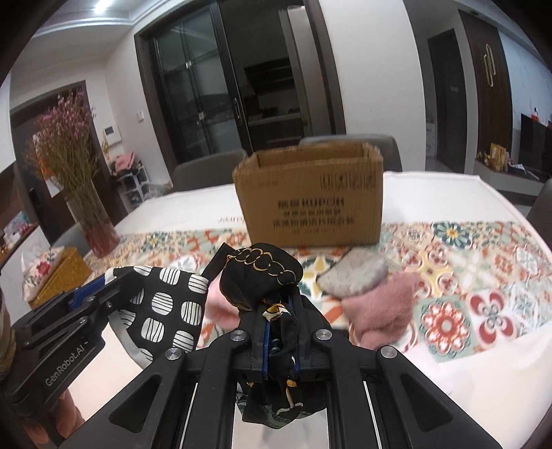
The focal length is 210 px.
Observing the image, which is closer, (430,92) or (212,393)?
(212,393)

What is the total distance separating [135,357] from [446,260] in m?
0.439

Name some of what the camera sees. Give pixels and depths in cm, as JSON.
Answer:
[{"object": "pink fuzzy towel", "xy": [383, 304], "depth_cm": 19.7}, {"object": "grey pouch", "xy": [355, 276], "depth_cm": 27.5}]

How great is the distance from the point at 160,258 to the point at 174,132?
5.496ft

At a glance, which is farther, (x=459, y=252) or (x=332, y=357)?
(x=459, y=252)

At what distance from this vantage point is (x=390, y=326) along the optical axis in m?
0.198

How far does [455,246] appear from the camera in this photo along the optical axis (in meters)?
0.291

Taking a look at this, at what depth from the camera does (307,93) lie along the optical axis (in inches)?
52.29

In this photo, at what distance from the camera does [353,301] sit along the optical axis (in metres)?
0.236

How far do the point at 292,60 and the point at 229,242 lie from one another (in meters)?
1.566

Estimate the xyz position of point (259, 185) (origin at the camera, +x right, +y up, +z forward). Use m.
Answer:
(-0.030, 0.080, 0.319)

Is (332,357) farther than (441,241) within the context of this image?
No

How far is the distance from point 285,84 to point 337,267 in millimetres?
3580

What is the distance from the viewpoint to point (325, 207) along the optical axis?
31.9 cm

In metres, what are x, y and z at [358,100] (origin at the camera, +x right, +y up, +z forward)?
(0.513, 0.884, 1.093)

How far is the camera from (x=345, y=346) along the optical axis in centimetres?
7.0

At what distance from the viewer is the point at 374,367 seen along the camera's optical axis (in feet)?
0.202

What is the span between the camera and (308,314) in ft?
0.324
